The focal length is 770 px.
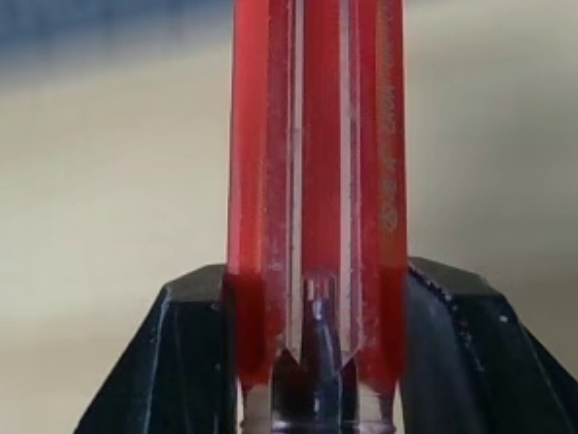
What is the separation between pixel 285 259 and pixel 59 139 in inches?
7.13

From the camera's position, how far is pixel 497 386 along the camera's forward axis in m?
0.07

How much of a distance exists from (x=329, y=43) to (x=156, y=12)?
0.568ft

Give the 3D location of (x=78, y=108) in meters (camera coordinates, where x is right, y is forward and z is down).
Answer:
(-0.073, 0.262, -0.038)

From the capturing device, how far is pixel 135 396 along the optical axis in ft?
0.24

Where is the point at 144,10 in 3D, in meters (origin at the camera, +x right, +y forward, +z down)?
(-0.050, 0.260, -0.071)

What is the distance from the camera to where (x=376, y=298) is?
9.5cm

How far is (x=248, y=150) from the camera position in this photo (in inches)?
4.05

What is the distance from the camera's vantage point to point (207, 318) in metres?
0.09

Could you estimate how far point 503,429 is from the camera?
0.07 metres

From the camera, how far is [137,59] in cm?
26.7

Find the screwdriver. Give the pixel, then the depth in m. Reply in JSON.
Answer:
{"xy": [318, 220], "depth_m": 0.097}

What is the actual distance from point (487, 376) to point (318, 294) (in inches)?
1.01

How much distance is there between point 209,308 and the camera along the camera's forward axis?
8.7 centimetres
